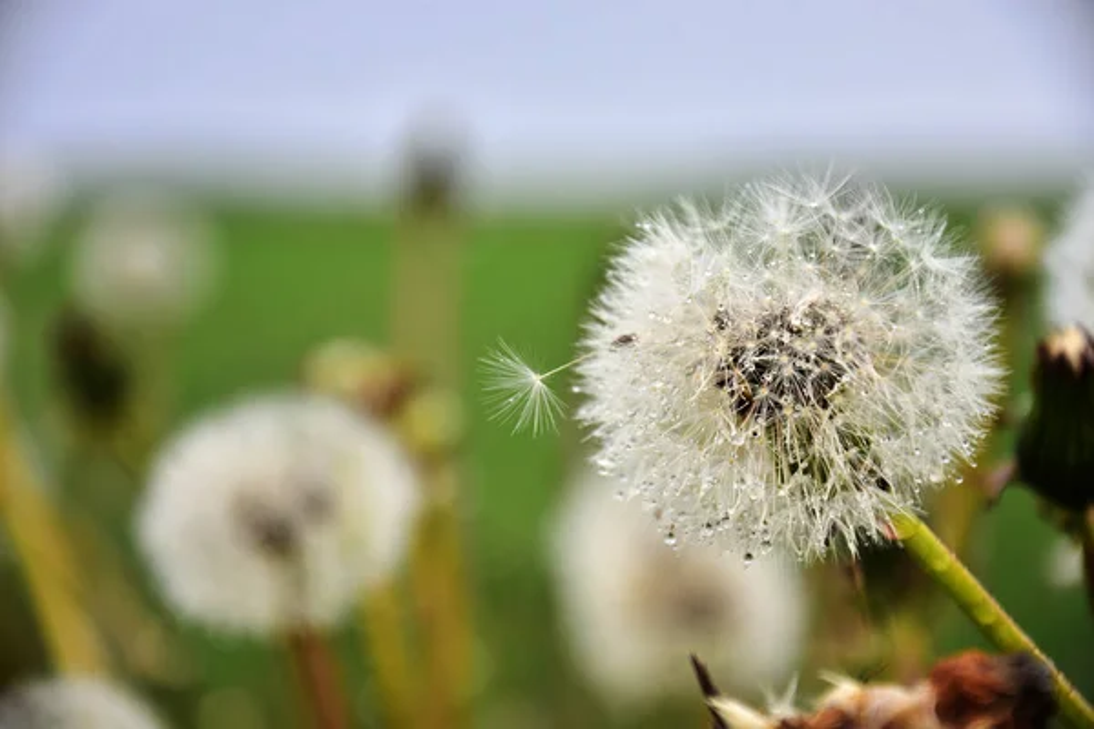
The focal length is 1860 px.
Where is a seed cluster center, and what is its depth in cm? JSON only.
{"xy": [783, 359], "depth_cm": 17.9}
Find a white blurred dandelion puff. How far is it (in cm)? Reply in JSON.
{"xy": [276, 514], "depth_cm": 30.0}
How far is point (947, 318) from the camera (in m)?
0.19
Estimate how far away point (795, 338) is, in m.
0.18
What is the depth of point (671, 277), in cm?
18.7
